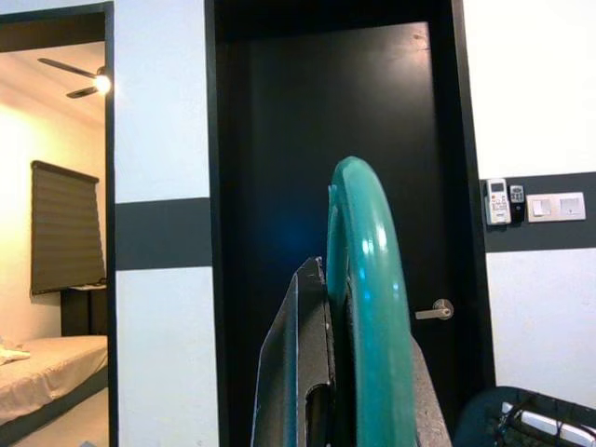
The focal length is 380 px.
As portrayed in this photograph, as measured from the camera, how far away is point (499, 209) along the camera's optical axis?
1.077m

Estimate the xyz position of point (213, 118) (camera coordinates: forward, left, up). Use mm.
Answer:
(1176, 267, 311)

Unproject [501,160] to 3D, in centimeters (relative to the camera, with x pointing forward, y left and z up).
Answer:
(110.0, -60.0, 16.8)

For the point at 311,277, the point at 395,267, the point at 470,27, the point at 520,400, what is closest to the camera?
the point at 395,267

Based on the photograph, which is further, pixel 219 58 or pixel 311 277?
pixel 219 58

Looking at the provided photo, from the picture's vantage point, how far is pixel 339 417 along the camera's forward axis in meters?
0.066

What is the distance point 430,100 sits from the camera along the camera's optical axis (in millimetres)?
1220

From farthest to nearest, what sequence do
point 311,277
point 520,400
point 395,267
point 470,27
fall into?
point 470,27 > point 520,400 > point 311,277 > point 395,267

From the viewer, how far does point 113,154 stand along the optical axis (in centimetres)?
121.4

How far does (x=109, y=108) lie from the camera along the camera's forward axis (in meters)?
1.229

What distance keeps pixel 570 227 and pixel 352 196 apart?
127.2cm

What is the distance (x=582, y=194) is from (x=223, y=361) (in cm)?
116.3

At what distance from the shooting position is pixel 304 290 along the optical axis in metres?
0.083

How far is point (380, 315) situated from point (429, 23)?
1.413 meters

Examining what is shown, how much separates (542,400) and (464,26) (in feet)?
3.377

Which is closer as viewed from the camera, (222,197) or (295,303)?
(295,303)

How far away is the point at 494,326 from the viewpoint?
1.083 metres

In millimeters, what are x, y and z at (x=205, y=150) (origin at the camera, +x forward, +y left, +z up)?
(1185, 295, 213)

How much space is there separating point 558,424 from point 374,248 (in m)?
0.957

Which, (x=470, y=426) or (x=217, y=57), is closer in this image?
(x=470, y=426)

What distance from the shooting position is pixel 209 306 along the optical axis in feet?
3.735

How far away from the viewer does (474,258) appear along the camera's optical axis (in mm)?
1088

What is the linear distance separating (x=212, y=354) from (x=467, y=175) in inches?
36.58
